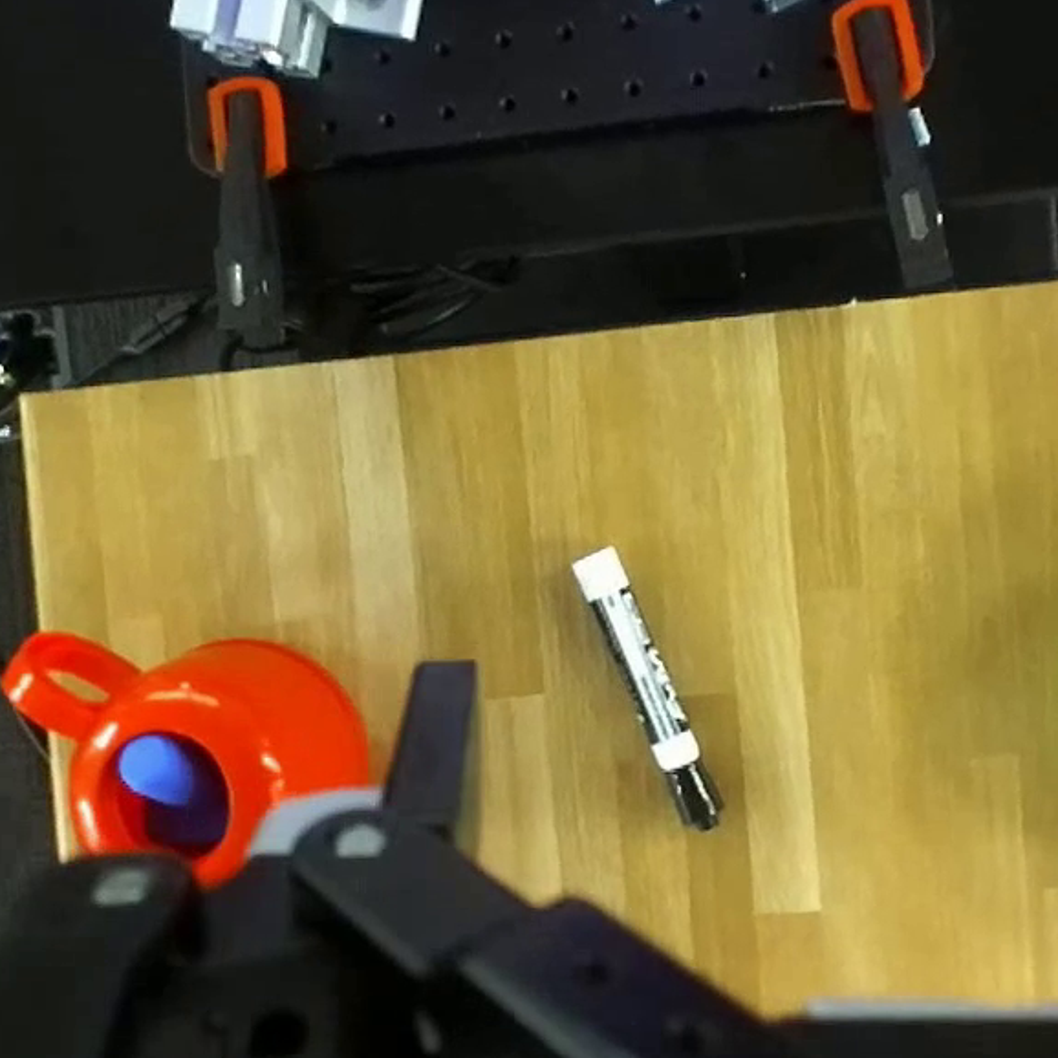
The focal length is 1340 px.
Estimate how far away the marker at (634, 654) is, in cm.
54.2
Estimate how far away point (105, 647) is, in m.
0.598
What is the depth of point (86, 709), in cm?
51.4
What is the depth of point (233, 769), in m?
0.508
